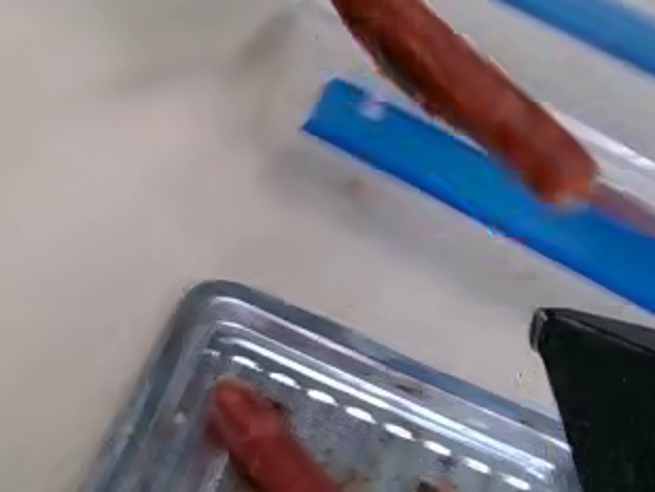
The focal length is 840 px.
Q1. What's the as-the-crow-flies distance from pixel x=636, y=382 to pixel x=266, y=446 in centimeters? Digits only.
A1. 15.9

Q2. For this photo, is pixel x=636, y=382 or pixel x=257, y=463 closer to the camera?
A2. pixel x=636, y=382

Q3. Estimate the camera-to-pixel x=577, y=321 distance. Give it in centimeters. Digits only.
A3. 9.7

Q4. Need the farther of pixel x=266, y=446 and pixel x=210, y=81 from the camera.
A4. pixel x=210, y=81

